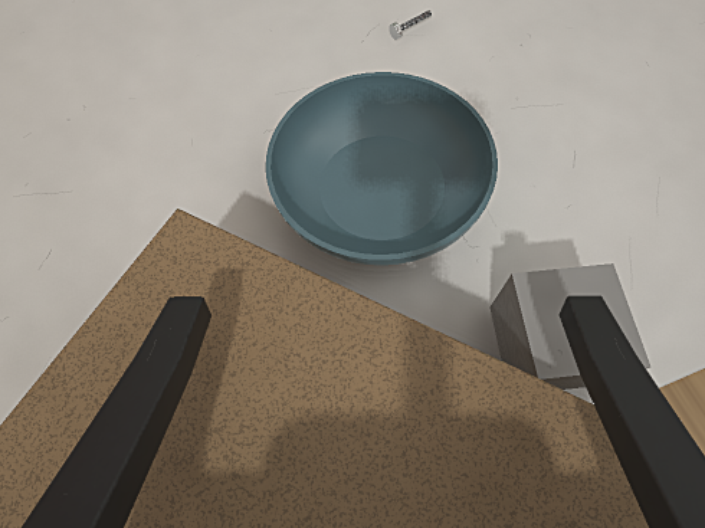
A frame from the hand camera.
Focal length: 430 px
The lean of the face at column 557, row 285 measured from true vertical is 90°.
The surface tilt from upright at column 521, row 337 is 2°.
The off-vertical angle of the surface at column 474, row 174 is 43°.
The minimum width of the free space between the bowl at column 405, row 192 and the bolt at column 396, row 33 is 6 cm.
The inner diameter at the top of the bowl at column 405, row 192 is 11 cm.
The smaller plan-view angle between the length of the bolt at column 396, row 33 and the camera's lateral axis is 35°.
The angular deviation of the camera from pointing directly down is 25°.
